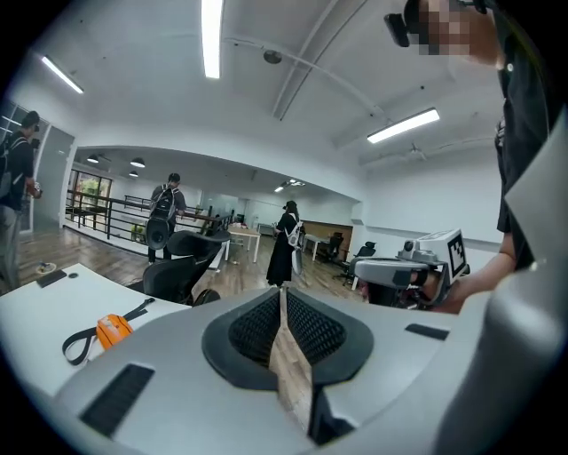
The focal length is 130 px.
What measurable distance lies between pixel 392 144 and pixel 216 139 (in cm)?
375.7

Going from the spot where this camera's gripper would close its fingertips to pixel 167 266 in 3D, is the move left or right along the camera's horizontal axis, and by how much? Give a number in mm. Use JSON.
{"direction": "left", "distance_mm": 478}

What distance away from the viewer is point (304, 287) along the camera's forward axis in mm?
2463

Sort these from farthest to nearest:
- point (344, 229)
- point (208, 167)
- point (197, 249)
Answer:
point (208, 167)
point (344, 229)
point (197, 249)

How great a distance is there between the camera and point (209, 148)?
2.196 meters

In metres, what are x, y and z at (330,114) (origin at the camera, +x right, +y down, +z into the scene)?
(0.949, -2.219, 2.183)

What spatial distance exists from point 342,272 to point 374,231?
1.509 m

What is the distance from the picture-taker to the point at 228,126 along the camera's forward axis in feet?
7.450

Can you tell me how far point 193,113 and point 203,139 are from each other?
72.7 cm

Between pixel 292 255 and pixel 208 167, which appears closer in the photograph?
pixel 292 255

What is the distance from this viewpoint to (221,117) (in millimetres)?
2194

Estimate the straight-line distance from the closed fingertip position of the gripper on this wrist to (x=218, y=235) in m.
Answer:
0.627

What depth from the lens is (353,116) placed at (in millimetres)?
2051

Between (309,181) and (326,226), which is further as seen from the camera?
(326,226)

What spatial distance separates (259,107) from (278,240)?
2.896 meters

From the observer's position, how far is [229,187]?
523.7cm

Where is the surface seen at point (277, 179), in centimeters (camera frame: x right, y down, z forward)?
(-26.6, -181.9, 540.5)

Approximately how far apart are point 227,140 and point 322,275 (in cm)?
377.6

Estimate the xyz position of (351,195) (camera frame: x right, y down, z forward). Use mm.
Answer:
(1806, -768, 3333)

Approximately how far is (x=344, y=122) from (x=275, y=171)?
1.854m

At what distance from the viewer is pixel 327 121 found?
2.416 metres

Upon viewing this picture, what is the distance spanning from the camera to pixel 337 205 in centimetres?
470.8

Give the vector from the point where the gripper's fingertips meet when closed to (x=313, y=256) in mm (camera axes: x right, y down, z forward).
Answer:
(1059, 1115, 4511)

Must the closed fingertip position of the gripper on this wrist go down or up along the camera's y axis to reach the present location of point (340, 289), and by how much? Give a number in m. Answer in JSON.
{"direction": "down", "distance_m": 1.341}

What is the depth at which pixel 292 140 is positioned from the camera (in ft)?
8.945

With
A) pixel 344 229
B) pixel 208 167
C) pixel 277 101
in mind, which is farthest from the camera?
pixel 208 167

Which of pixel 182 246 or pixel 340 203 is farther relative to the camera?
pixel 340 203
